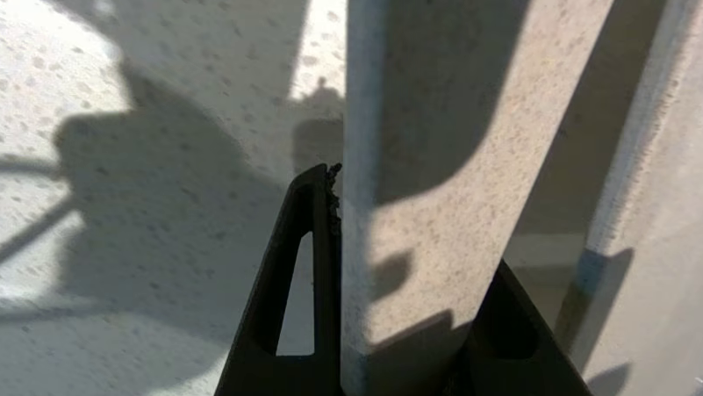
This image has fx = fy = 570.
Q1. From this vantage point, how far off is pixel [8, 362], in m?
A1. 0.224 meters.

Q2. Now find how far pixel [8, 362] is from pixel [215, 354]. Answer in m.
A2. 0.085 meters.

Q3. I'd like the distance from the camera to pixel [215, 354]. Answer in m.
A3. 0.253 meters.

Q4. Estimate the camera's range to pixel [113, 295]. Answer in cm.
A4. 21.9 centimeters.

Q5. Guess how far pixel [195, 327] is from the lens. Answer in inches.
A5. 9.4 inches.

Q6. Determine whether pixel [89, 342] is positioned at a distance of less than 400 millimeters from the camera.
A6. Yes.

